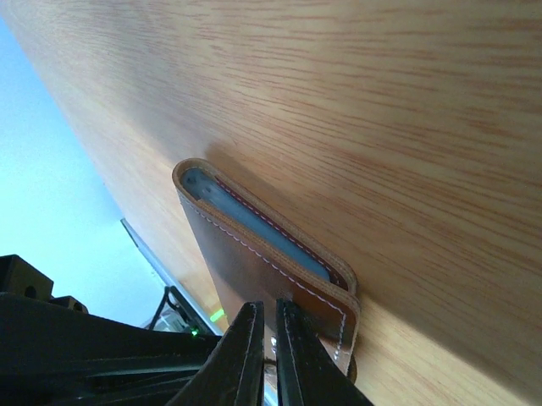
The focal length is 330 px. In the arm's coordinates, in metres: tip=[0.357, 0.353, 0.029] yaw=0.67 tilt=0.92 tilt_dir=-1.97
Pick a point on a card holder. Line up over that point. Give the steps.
Card holder: at (260, 258)
Going straight down, the gripper lands at: (284, 306)
Offset right in the picture ≈ -0.010 m
Offset up in the picture ≈ 0.013 m
Picture right, in the arm's axes = (cos(yaw), sin(yaw)) = (cos(0.67), sin(0.67)) = (0.784, 0.621)
Picture up, in the arm's axes = (-sin(yaw), cos(yaw)) = (-0.621, 0.784)
Move = offset right × picture right + offset up × picture up = -0.010 × (0.784, 0.621) + 0.013 × (-0.621, 0.784) = (-0.016, 0.004) m
New position = tip + move = (0.357, 0.353) + (-0.016, 0.004) = (0.341, 0.357) m
Distance to move = √((-0.016)² + 0.004²) = 0.016 m
Lined up before the move (within 0.02 m)? 0.016 < 0.02, so yes
